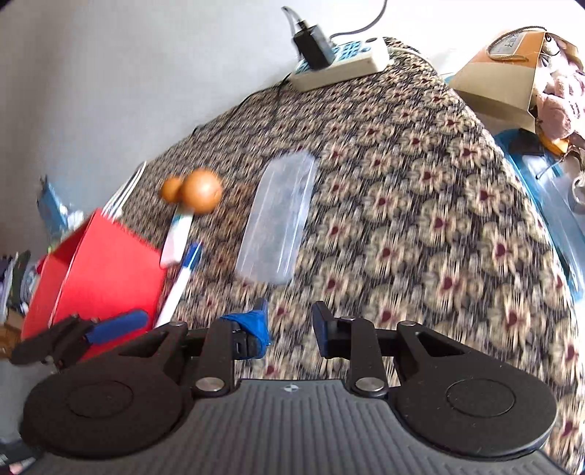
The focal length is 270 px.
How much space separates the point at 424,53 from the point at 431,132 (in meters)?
0.340

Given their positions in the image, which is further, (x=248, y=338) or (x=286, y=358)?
(x=286, y=358)

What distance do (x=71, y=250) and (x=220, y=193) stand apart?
28.4 centimetres

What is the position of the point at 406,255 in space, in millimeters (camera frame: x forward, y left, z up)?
(212, -94, -14)

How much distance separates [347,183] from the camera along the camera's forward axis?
278 mm

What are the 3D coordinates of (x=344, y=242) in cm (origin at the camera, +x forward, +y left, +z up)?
(24.7, -4.6, -0.3)

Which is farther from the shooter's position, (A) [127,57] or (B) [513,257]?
(A) [127,57]

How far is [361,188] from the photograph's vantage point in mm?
267

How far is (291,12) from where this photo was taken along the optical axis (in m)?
0.385

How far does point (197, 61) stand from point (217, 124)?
0.156 metres

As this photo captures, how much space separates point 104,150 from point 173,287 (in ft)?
2.042

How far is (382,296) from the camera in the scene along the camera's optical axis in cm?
20.6

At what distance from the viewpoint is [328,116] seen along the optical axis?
350 mm

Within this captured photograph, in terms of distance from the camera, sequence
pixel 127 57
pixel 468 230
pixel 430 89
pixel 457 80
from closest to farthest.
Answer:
pixel 468 230
pixel 430 89
pixel 457 80
pixel 127 57

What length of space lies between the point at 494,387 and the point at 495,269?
16.4 centimetres

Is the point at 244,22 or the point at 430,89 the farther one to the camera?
the point at 244,22

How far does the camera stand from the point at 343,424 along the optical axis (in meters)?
0.045

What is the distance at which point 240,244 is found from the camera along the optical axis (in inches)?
12.20

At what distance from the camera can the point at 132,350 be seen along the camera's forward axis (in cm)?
6.6

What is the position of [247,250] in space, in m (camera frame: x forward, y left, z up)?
(0.268, 0.045, -0.011)

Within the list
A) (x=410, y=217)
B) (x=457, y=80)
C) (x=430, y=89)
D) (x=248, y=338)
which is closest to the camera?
(x=248, y=338)

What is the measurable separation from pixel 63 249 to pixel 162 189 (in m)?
0.221

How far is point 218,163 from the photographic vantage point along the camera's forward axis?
0.428 metres
